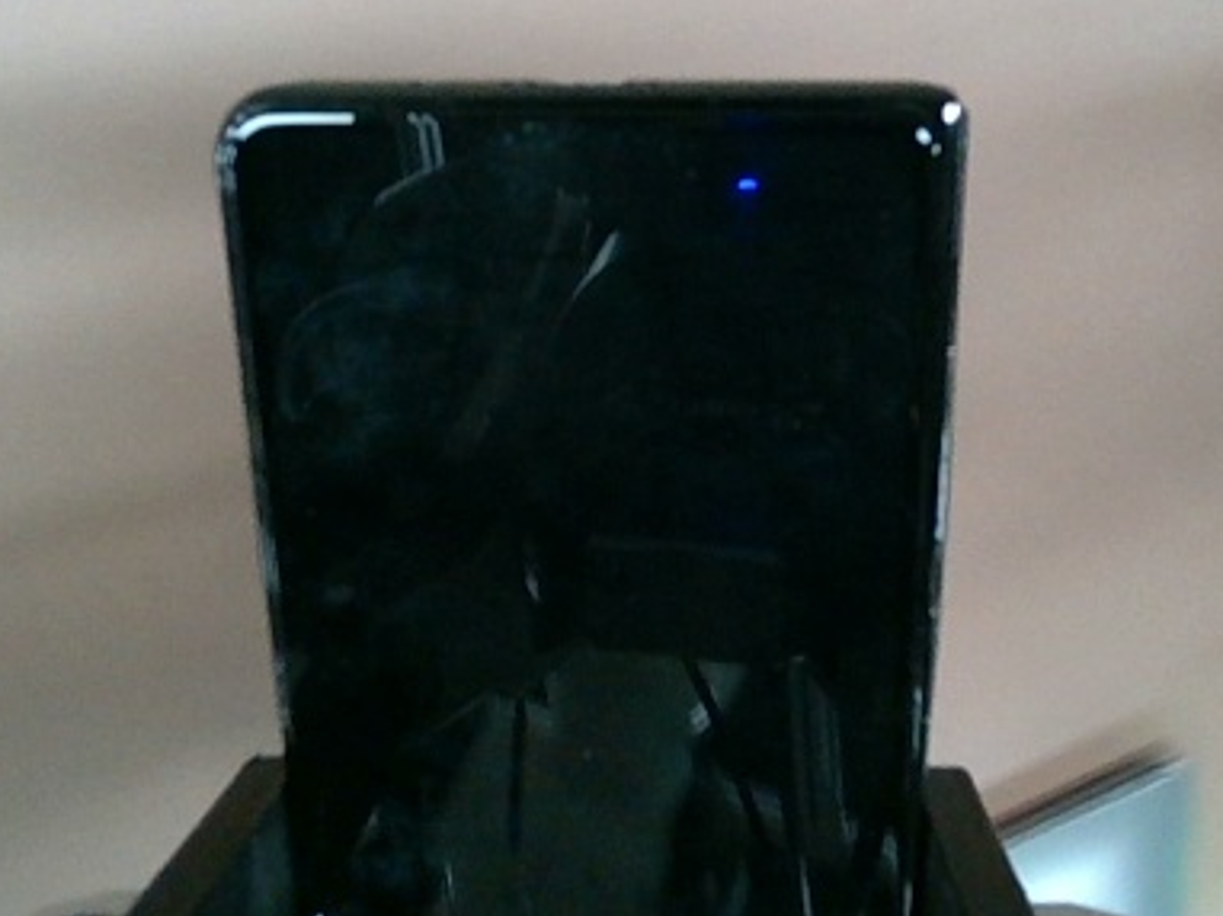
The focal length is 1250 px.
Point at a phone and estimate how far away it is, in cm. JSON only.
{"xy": [600, 350], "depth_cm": 12.1}
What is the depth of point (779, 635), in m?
0.128
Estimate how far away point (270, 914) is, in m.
0.141
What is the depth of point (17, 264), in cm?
24.5
